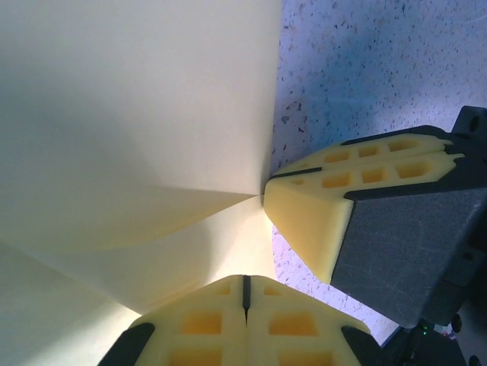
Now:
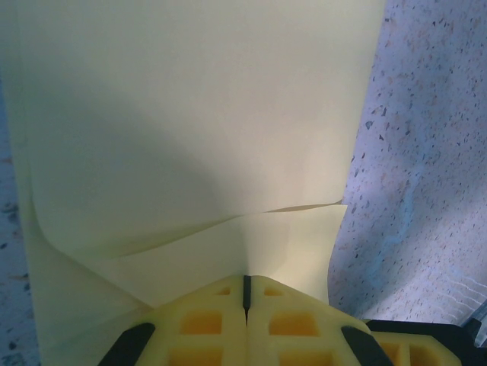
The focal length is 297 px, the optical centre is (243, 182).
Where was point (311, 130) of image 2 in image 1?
[225, 128]
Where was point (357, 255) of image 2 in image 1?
hidden
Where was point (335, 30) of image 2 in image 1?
[234, 41]
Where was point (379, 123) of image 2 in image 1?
[296, 117]
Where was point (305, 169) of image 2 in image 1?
[225, 164]
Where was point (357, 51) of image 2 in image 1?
[260, 56]
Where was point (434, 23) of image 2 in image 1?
[335, 26]
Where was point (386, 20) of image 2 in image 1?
[285, 27]
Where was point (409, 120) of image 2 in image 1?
[328, 112]
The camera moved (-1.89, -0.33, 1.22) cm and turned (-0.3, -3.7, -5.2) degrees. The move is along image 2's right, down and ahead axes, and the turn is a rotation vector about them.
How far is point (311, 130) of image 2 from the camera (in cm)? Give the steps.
Same point in image 1: (225, 128)
Lens distortion: small
Corrected for the turn = (225, 128) rotated by (0.3, 3.7, 5.2) degrees = (249, 126)
Parallax in x = 249 - 311 = -62 px
Pixels from centre = 249 - 243 = 6 px
Depth = (focal length * move right - pixels from centre * move ahead) / parallax = (297 * (-1.89) - 6 * 1.22) / (-62) = (-561.33 - 7.32) / (-62) = -568.65 / (-62) = 9.2 cm
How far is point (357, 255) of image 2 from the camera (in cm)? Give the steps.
Same point in image 1: hidden, so can't triangulate
Depth ≈ 13.6 cm
